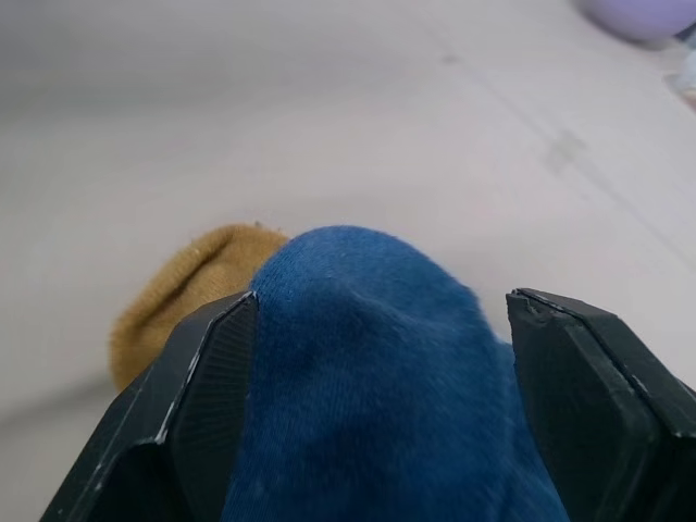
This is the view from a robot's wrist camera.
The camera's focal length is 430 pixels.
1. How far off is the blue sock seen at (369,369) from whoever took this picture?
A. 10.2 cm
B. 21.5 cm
A.
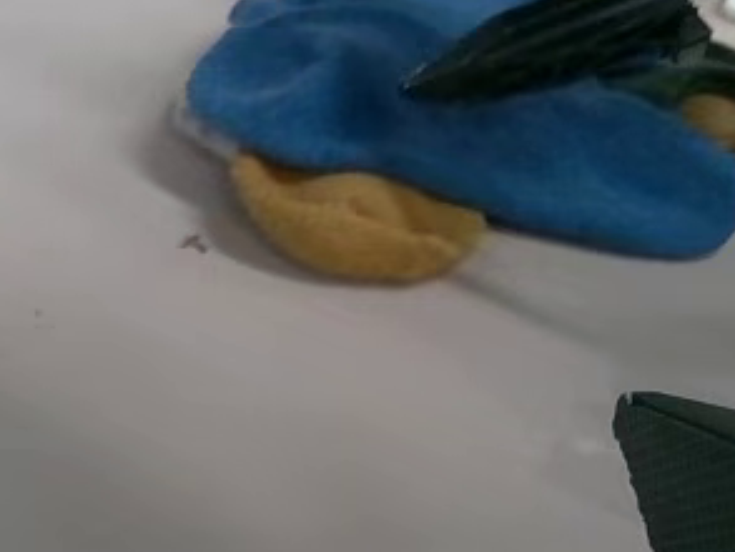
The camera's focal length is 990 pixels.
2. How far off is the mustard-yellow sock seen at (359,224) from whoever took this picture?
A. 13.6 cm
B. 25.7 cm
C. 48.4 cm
B.
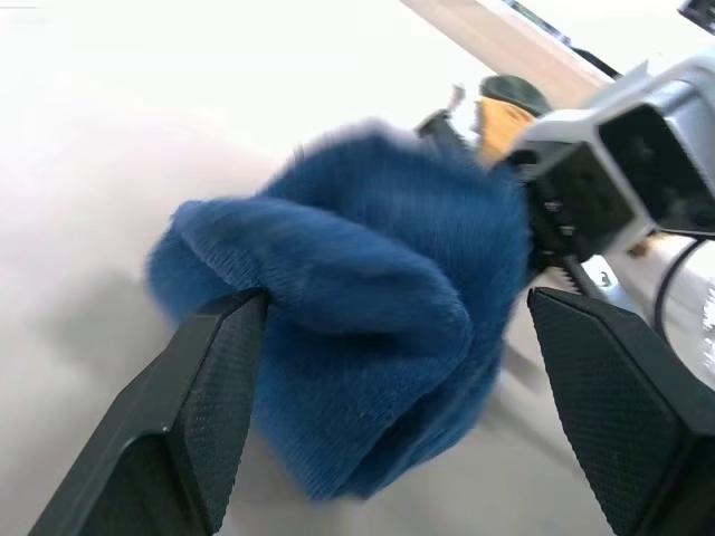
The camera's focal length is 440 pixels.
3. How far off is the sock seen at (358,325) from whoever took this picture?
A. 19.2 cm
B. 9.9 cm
B.
